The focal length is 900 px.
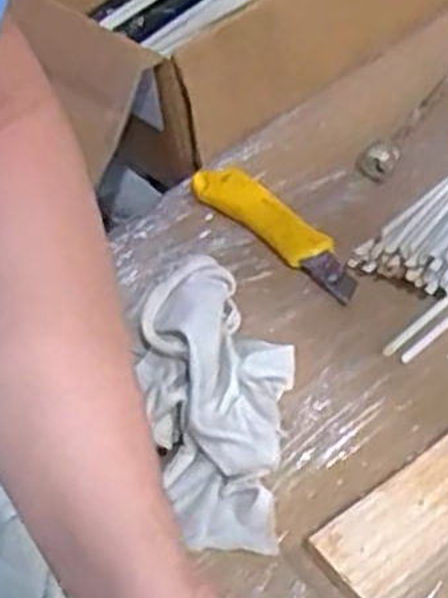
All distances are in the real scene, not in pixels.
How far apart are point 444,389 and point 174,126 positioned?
32.3 cm

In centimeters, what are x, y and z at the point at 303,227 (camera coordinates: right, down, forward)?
(5.8, -5.1, 65.8)

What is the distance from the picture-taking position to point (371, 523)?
489mm

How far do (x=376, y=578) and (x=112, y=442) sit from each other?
0.18m

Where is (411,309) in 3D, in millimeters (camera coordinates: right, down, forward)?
(129, 7, 616)

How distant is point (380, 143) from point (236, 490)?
311 millimetres

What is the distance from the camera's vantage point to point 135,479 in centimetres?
36.6

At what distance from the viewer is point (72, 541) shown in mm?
368

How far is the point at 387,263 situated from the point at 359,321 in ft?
0.14

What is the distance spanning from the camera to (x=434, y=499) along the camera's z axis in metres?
0.49

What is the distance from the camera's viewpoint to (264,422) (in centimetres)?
53.6

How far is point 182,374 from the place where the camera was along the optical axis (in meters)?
0.54

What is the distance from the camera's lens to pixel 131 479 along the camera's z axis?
0.37 m

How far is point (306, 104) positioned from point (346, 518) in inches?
16.70

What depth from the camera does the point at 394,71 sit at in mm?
807

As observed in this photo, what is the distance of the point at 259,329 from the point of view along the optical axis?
619 mm

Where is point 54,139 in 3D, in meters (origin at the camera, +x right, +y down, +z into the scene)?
(-0.069, -0.065, 0.385)

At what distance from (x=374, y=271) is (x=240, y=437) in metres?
0.18
